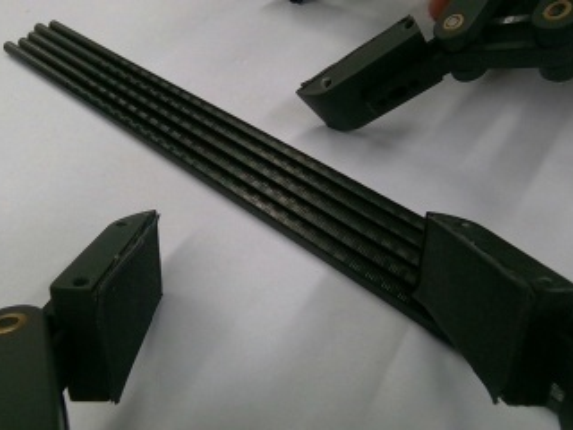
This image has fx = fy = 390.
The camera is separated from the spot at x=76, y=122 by 12.6 cm.
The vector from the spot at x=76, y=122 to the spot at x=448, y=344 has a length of 13.3 cm.
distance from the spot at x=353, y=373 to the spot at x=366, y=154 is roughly 7.3 cm
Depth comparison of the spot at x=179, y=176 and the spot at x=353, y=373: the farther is the spot at x=179, y=176.
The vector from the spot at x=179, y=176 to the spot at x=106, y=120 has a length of 3.5 cm.
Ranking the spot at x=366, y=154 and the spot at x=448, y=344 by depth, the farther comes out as the spot at x=366, y=154.
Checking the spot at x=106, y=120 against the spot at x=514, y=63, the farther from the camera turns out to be the spot at x=106, y=120.
